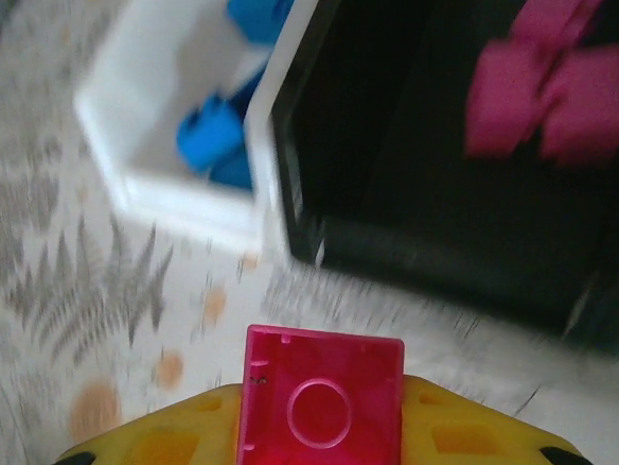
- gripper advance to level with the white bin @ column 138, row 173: 14.5 cm
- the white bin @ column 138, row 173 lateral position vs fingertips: Left: 9.1 cm
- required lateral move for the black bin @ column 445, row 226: Right
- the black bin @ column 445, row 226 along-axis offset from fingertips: 10.0 cm
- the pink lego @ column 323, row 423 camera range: 7.8 cm
